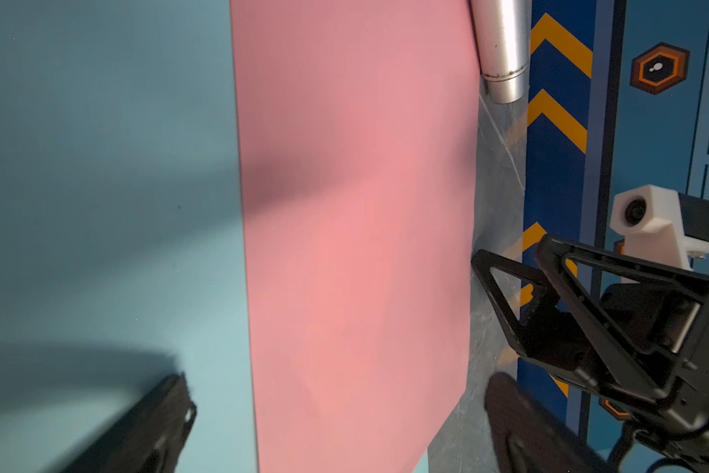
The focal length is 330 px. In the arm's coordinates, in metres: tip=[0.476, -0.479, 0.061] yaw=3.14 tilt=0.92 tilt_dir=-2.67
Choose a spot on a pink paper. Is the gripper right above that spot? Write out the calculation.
Pink paper: at (357, 69)
Where the gripper would land: (261, 346)
Offset right in the picture ≈ 0.051 m
Offset up in the picture ≈ 0.101 m
Picture right, in the arm's axes = (cos(yaw), sin(yaw)) = (cos(3.14), sin(3.14)) = (-1.000, 0.002)
Picture up, in the arm's axes = (-sin(yaw), cos(yaw)) = (-0.002, -1.000)
Move = offset right · picture right + offset up · picture up = 0.051 · (-1.000, 0.002) + 0.101 · (-0.002, -1.000) = (-0.051, -0.101) m
Target = tip + move = (0.476, -0.479) + (-0.051, -0.101) = (0.425, -0.580) m
Distance to move = √((-0.051)² + (-0.101)²) = 0.113 m
Lined up (within 0.02 m)? 0.113 ≥ 0.02, so no
